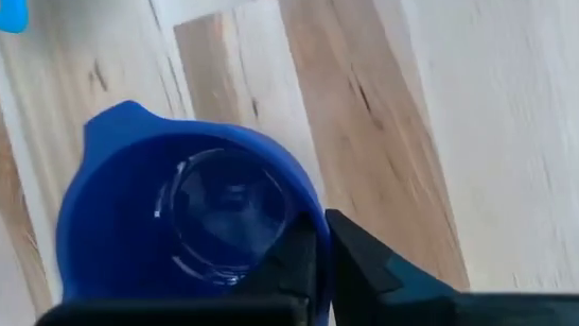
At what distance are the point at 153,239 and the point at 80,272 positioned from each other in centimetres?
3.0

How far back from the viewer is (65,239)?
0.308 feet

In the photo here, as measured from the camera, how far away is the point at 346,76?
0.13 meters

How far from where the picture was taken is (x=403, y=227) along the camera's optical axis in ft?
0.43

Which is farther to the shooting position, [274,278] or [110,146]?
[110,146]

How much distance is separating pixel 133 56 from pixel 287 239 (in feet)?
0.36

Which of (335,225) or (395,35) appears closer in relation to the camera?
(335,225)

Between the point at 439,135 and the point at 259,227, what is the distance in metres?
0.08

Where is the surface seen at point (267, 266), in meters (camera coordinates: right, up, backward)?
(-0.004, -0.021, -0.069)

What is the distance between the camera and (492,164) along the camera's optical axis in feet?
0.41

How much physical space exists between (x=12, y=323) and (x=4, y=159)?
2.99 inches

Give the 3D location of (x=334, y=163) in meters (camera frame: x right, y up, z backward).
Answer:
(0.017, 0.000, -0.133)

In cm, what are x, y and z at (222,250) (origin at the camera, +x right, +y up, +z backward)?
(-2.7, -3.4, -13.6)

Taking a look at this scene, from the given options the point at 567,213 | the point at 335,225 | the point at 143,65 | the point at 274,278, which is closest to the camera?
the point at 274,278

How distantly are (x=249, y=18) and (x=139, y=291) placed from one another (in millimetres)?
107

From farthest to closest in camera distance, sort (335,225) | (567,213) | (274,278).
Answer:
(567,213) → (335,225) → (274,278)

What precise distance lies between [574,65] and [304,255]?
12.0cm

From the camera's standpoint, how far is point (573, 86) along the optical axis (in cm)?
12.0

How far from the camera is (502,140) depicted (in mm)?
125

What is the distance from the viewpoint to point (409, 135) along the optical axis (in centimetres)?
12.9

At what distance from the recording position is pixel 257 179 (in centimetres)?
13.1

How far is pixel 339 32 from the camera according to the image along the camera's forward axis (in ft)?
0.43

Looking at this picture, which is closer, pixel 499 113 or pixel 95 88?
pixel 499 113
